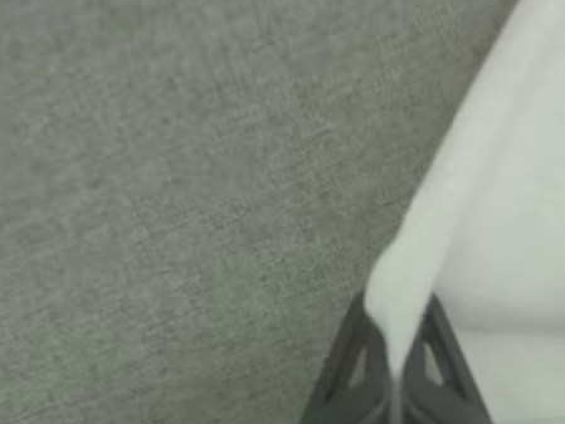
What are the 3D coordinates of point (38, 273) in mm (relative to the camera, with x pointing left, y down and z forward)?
(48, 12, 127)

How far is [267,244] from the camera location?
11.6 cm

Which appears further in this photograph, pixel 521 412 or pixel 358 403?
pixel 521 412

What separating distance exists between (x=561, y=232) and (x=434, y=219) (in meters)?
0.023

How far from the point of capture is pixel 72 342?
126mm

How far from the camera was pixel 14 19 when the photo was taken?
0.417ft

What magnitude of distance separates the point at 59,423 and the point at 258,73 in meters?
0.080

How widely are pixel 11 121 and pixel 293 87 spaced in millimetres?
56

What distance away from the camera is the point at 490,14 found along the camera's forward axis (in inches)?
4.16

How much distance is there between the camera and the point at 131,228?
0.400ft

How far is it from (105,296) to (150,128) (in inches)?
1.32

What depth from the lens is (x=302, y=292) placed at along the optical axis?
0.375 feet

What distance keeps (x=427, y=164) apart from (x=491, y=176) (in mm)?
12

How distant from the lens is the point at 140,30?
0.396 ft

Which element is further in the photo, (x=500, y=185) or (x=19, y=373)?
(x=19, y=373)

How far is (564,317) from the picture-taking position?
4.03 inches

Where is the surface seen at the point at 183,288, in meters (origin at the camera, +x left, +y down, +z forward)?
(0.019, 0.015, 0.120)

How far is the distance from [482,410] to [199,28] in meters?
0.083

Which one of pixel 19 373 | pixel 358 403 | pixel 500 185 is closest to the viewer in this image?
pixel 358 403

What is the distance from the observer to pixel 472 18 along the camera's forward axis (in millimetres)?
106

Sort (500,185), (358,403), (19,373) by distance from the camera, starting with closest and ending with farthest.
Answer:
(358,403)
(500,185)
(19,373)

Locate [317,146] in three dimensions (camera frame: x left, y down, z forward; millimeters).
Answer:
(-7, -12, 113)
